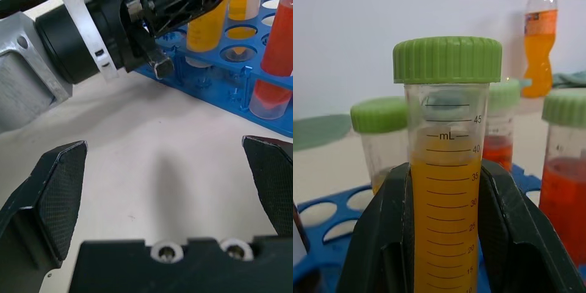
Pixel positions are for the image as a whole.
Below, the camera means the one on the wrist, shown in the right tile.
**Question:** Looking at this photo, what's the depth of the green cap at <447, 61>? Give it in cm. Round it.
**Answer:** Depth: 7 centimetres.

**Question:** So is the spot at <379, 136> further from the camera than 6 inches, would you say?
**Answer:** No.

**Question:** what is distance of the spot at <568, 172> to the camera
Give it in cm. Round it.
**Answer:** I'd estimate 11 centimetres.

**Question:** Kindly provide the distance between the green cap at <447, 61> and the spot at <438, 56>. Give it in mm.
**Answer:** My estimate is 3 millimetres.

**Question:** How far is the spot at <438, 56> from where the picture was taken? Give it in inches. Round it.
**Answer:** It's 3 inches away.

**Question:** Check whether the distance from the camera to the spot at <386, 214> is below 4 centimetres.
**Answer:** No.

